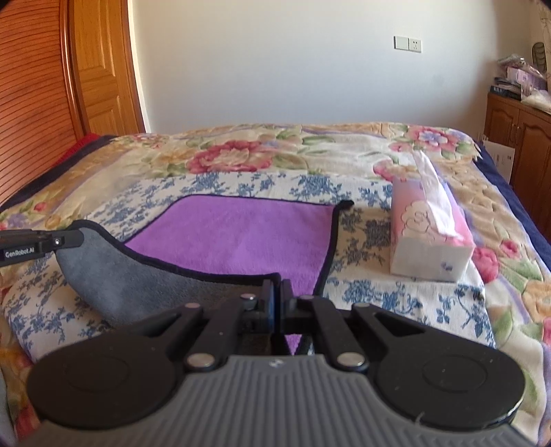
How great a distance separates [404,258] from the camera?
0.760 feet

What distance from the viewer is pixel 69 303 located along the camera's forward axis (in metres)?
0.227

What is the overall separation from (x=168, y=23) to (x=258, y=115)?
0.981 meters

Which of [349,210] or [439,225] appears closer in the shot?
[439,225]

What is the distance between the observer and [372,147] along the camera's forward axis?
2.066 feet

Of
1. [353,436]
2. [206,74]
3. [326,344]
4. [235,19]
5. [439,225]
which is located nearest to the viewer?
[353,436]

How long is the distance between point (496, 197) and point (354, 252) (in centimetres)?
40.6

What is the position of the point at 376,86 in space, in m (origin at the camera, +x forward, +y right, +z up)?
(1.238, 0.572, 0.804)

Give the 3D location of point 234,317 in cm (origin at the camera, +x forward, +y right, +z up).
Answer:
(7.8, -1.4, -3.0)

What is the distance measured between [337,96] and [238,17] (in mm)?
805

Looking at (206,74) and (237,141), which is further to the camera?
(206,74)

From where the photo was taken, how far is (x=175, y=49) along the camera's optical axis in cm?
133.7

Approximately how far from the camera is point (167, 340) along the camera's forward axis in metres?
0.061

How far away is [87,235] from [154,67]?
1833mm

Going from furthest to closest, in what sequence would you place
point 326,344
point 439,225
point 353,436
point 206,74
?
1. point 206,74
2. point 439,225
3. point 326,344
4. point 353,436

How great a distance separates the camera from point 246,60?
132.2 cm

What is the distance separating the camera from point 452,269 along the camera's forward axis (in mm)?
216

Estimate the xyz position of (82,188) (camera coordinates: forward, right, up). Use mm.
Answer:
(558, -546, 103)

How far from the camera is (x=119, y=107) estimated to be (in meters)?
1.412

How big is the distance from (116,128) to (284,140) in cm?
142.6

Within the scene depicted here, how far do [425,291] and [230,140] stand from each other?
0.706 metres

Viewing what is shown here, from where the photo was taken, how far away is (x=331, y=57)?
47.50 inches

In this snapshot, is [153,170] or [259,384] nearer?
[259,384]
